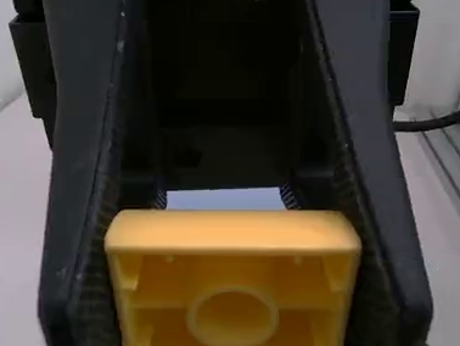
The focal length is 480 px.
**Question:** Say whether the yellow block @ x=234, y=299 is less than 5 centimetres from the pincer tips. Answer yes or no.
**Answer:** yes

